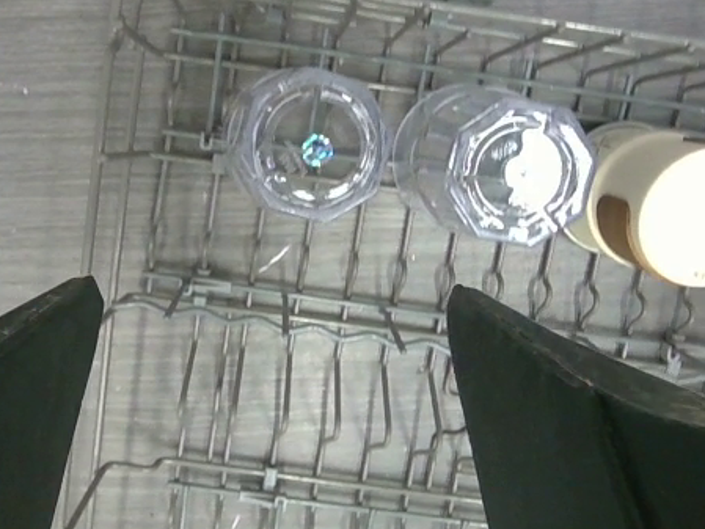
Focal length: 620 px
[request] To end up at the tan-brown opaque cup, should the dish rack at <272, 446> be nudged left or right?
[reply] right
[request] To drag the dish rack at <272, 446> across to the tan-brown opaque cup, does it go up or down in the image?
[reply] up
